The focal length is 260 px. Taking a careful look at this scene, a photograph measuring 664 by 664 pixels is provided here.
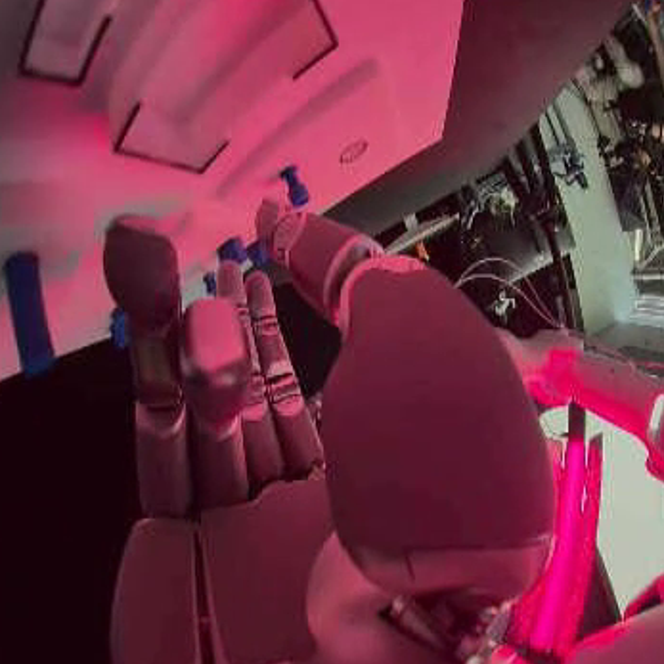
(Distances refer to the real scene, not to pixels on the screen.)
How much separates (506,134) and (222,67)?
1.336ft

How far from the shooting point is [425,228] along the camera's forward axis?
1.399m

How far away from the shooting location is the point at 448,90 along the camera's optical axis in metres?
0.143

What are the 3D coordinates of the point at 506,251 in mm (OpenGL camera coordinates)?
(952, 348, -1185)

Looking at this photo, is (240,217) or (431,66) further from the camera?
(240,217)

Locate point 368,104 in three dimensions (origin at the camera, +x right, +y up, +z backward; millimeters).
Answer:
(22, 108, -128)

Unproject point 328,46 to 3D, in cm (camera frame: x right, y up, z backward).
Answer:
(-0.1, 7.3, -6.3)

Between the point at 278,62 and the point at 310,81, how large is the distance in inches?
1.45

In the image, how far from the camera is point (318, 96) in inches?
4.09

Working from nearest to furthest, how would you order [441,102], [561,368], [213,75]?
[213,75] < [441,102] < [561,368]

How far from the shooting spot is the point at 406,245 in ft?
4.887

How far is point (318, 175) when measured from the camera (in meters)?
0.179

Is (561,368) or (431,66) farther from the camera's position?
(561,368)

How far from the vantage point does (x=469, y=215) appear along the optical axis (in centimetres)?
111.3

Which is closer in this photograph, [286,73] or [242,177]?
[286,73]

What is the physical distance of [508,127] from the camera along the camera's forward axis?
25.9 centimetres

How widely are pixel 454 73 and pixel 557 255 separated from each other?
0.546m

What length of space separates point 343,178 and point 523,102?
231 millimetres

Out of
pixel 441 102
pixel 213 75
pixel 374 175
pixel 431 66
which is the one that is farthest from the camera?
pixel 374 175

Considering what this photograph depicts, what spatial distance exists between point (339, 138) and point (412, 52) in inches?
2.48

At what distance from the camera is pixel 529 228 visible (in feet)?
3.327

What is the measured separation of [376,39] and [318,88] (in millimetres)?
33

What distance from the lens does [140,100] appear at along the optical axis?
0.049 meters
